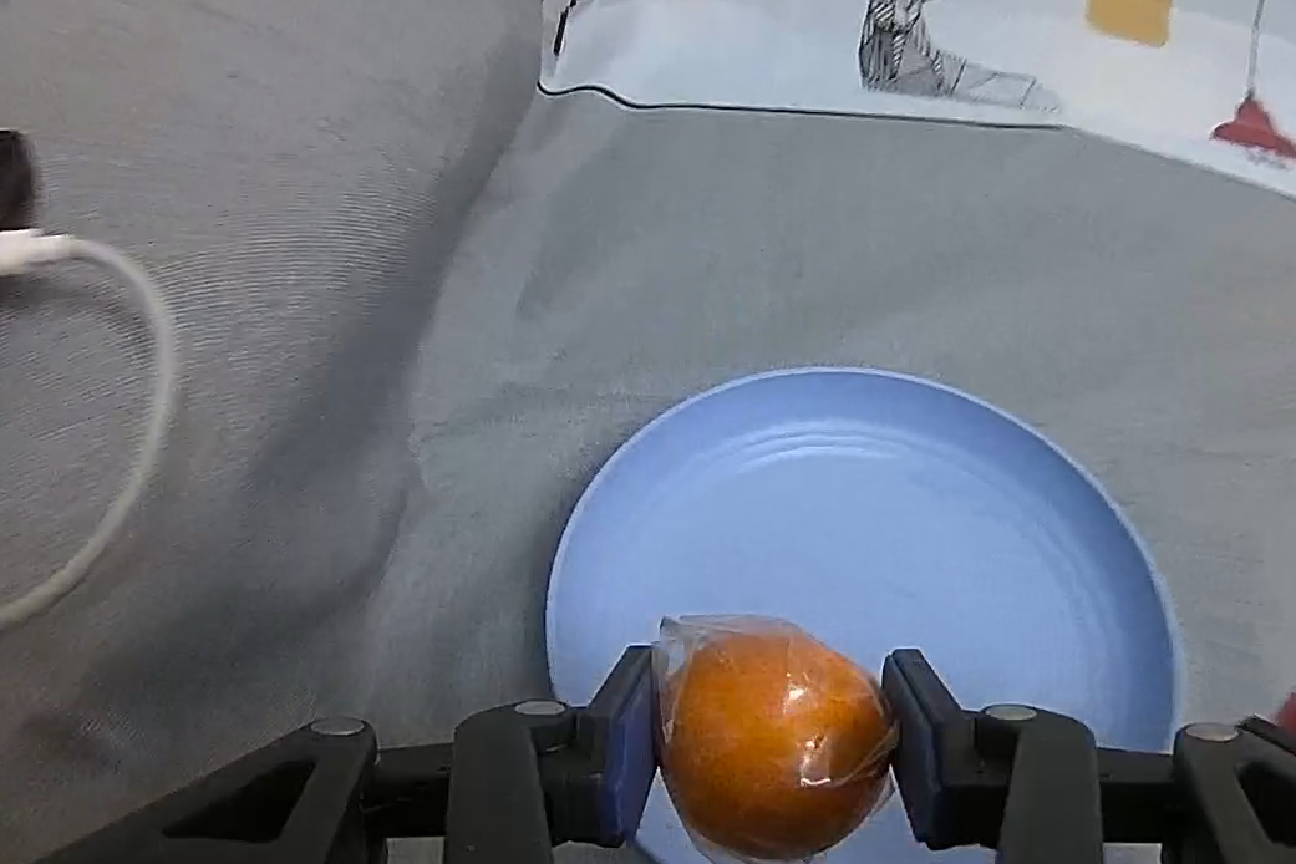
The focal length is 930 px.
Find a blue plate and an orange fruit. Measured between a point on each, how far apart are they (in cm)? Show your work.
Blue plate: pixel (878, 509), depth ≈ 31.6 cm
Orange fruit: pixel (774, 735), depth ≈ 11.8 cm
Difference across the image ≈ 3.8 cm
Depth difference = 31.6 − 11.8 = 19.8 cm
Total distance = √(difference across the image² + depth difference²) = √(3.8² + 19.8²) = 20.2 cm
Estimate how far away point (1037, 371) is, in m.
0.382
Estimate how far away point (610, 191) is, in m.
0.419
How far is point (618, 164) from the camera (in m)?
0.433
